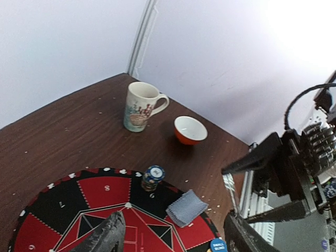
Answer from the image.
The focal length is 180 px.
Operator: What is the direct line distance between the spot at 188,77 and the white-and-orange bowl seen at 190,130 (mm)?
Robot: About 293 mm.
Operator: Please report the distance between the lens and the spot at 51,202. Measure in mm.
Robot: It's roughly 299 mm from the lens.
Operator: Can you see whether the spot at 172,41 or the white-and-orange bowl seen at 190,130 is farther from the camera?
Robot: The spot at 172,41, I'd say.
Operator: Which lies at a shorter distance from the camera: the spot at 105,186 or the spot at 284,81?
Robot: I'd say the spot at 105,186.
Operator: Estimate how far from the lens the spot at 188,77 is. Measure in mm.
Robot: About 787 mm from the camera.
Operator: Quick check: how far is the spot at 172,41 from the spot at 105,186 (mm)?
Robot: I get 664 mm.
